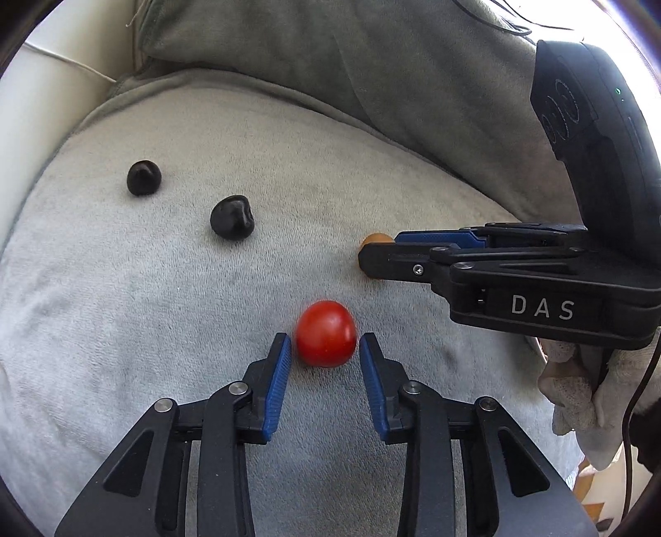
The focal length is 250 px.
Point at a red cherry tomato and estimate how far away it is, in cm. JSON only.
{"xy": [324, 336], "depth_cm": 10.3}
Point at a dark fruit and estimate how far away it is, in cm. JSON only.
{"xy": [232, 220], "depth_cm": 13.7}
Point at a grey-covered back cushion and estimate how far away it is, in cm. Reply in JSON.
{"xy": [434, 79], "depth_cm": 15.8}
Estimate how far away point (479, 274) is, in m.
0.074
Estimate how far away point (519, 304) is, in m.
0.068
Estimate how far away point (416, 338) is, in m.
0.161
